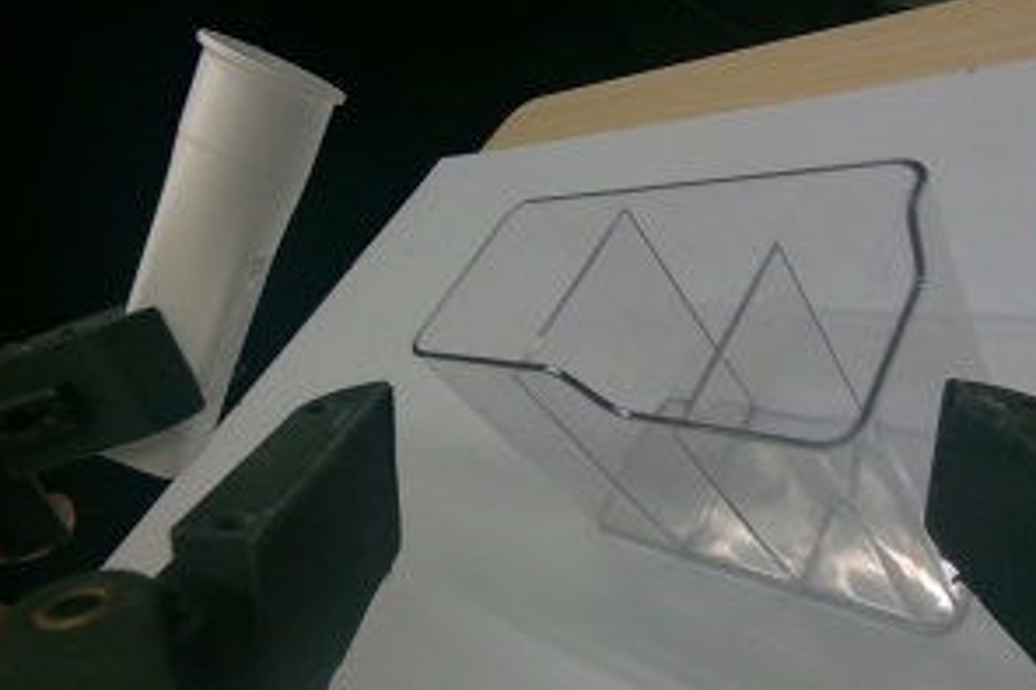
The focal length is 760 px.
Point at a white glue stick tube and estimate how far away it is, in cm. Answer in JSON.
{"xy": [257, 110], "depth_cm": 13.6}
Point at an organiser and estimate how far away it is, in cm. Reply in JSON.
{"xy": [705, 337], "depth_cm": 23.9}
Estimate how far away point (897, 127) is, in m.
0.326
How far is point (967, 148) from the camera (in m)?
0.294
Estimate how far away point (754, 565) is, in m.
0.219
